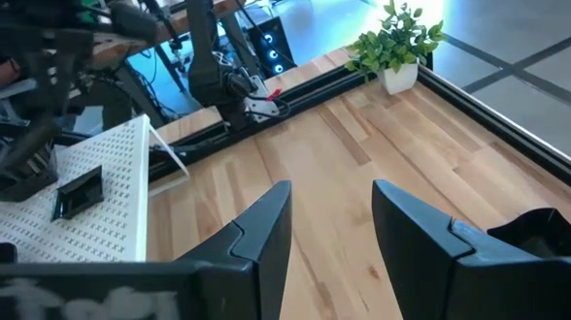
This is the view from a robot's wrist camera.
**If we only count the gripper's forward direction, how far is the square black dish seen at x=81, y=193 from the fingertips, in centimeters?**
24.8

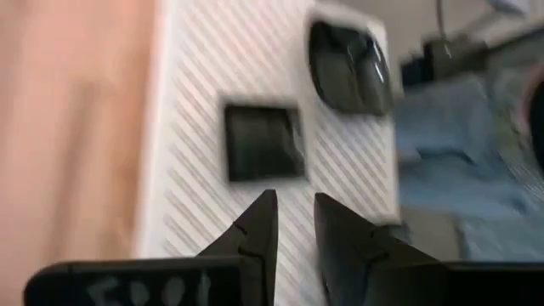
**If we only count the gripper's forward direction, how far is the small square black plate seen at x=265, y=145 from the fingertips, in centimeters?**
10.7

